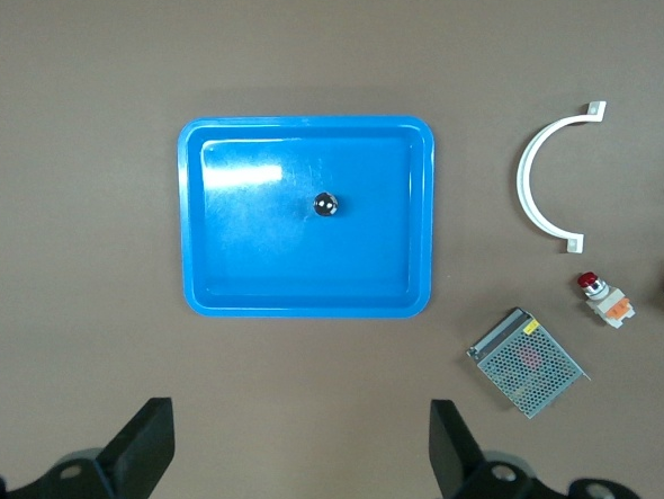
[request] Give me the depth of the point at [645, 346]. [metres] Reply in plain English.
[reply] 0.621 metres or so.
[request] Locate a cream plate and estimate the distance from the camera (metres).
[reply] I don't see the cream plate anywhere in the frame.
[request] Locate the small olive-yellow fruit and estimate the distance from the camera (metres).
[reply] I can't tell, because I don't see any small olive-yellow fruit.
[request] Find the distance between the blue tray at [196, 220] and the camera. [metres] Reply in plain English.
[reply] Approximately 0.596 metres.
